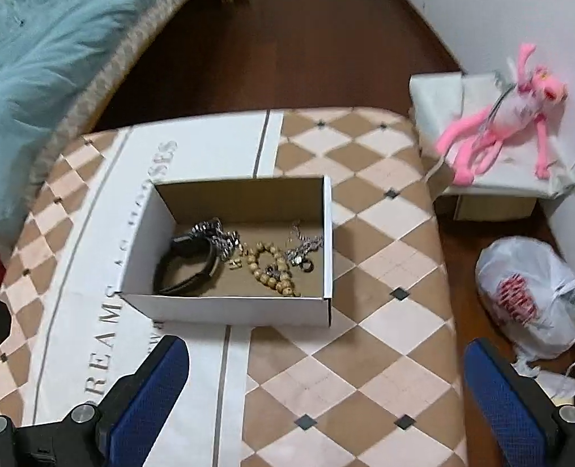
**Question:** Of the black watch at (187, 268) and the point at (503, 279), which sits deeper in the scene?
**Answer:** The point at (503, 279).

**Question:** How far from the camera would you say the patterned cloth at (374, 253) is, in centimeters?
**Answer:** 34.1 cm.

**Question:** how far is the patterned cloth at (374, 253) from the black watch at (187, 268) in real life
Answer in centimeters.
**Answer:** 19.3 cm.

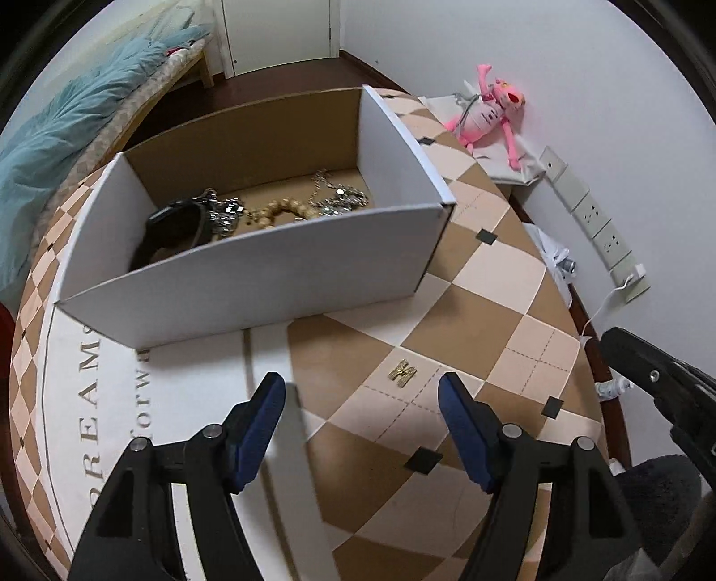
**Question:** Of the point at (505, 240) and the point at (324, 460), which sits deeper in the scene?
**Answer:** The point at (505, 240).

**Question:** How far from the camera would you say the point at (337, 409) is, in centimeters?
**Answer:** 12.4 cm.

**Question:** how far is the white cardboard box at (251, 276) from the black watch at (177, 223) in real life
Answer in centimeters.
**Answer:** 10.1 cm.

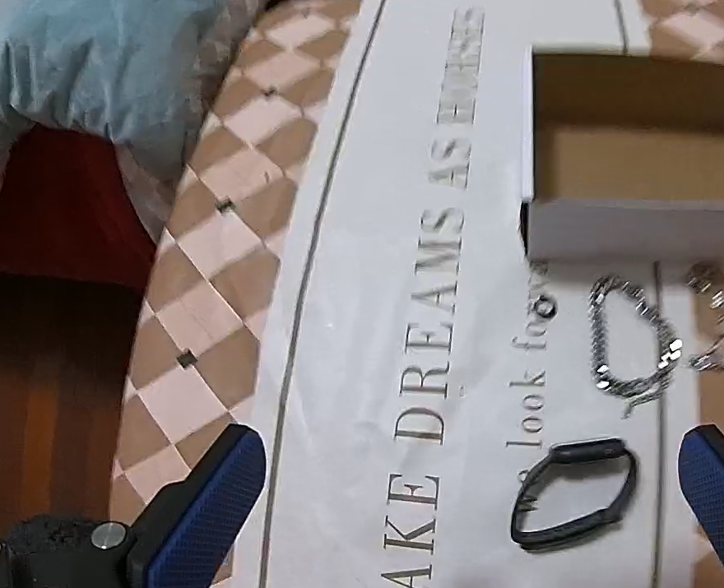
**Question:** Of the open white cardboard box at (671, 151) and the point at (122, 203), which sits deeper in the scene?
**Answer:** The point at (122, 203).

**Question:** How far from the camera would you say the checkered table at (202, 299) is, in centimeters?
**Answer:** 35.9 cm.

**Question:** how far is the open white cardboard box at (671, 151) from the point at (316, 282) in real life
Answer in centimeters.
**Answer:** 26.5 cm.

